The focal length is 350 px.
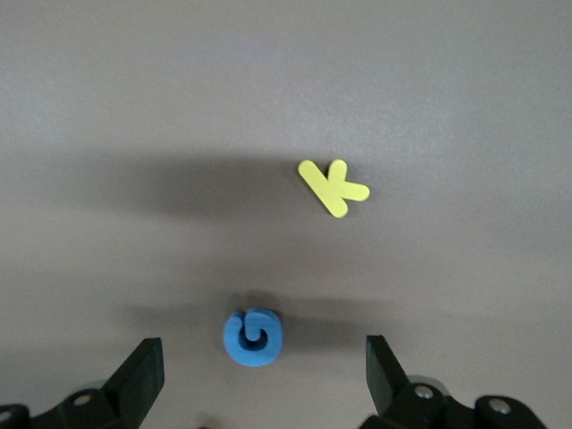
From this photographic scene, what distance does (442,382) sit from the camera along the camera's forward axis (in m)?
0.192

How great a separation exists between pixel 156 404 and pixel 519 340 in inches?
8.16

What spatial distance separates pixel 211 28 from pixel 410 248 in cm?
14.8

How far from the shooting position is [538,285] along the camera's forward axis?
18.2 centimetres

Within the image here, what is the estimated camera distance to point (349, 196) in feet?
0.566

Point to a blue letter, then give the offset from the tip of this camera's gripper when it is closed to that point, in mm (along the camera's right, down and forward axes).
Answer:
(253, 336), offset (-8, 5, 22)

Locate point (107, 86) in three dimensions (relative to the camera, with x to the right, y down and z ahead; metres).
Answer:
(-0.090, -0.065, 0.172)

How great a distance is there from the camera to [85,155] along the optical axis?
0.582 feet

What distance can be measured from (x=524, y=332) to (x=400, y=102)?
5.53 inches

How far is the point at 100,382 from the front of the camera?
0.648 feet

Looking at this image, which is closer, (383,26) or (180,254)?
(383,26)

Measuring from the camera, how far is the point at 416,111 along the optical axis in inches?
6.68

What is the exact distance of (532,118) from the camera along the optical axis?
169 millimetres

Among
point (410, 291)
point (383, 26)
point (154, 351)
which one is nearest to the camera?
point (154, 351)

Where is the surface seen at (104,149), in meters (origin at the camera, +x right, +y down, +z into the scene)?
(-0.095, -0.034, 0.177)

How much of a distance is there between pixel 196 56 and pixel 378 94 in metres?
0.091

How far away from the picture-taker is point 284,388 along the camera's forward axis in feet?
0.642

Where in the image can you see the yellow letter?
(333,184)

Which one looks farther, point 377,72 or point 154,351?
point 377,72
